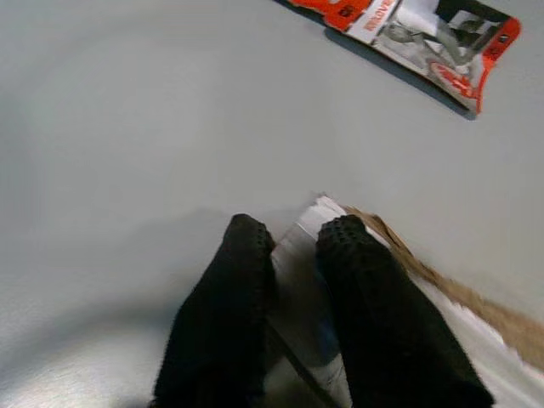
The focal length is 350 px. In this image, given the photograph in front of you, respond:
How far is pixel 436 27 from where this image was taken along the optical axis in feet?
0.538

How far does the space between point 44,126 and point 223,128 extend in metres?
0.057

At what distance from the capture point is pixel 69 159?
0.108 meters

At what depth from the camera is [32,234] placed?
0.319ft

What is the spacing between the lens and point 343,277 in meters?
0.074

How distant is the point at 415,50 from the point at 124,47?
0.402 ft

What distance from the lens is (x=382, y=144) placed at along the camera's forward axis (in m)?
0.129

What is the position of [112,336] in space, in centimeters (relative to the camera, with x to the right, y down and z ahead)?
(-4.1, 3.5, 8.9)

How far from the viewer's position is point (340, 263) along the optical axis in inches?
3.01

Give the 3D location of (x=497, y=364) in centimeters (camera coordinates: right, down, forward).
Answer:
(6.6, 4.7, 9.8)

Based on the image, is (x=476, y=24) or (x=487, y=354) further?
(x=476, y=24)

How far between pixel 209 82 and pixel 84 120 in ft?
0.148

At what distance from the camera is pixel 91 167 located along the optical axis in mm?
108

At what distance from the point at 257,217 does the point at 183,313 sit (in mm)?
45

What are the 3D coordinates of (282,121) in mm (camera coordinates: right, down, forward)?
(5, -29, 126)

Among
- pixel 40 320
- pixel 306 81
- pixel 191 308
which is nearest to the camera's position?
pixel 191 308

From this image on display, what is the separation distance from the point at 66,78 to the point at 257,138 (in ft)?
0.229

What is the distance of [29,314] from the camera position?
8.9cm

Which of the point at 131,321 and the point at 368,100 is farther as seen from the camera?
the point at 368,100

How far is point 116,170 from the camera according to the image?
108 mm

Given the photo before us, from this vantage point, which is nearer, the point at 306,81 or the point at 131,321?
the point at 131,321

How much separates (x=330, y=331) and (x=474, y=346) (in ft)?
0.152

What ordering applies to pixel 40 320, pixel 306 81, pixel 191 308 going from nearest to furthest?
1. pixel 191 308
2. pixel 40 320
3. pixel 306 81
